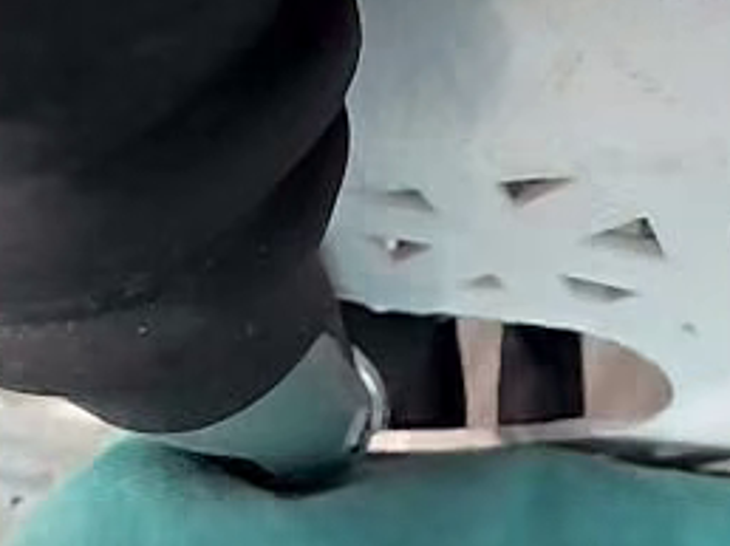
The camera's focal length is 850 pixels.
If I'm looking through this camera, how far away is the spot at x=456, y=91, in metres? 0.072
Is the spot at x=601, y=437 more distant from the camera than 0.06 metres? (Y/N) Y
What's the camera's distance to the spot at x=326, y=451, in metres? 0.111
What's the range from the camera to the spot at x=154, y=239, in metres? 0.062
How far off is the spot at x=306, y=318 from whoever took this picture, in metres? 0.081
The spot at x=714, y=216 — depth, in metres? 0.074
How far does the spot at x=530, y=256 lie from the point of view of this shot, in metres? 0.087
